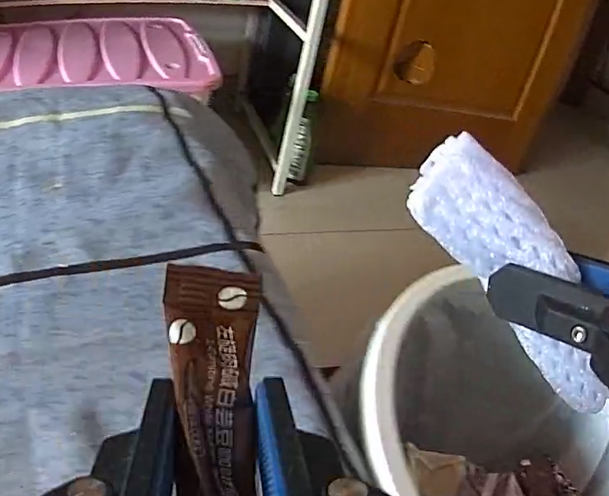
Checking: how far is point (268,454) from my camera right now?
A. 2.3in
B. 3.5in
B.

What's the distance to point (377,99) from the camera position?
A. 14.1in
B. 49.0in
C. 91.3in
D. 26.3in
B.

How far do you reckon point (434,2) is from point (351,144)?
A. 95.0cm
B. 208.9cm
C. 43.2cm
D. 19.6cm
C.

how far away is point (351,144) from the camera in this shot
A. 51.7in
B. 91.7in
A.

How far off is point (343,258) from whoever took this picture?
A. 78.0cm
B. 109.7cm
B.

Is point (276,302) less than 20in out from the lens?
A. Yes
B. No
A.

